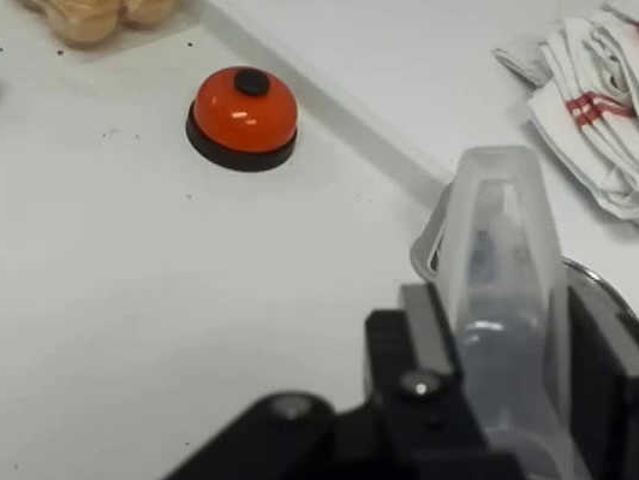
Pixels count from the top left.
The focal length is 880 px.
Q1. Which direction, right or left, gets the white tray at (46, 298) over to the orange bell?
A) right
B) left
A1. A

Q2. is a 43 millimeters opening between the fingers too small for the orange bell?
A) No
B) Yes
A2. B

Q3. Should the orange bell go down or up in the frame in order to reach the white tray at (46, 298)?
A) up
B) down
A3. B

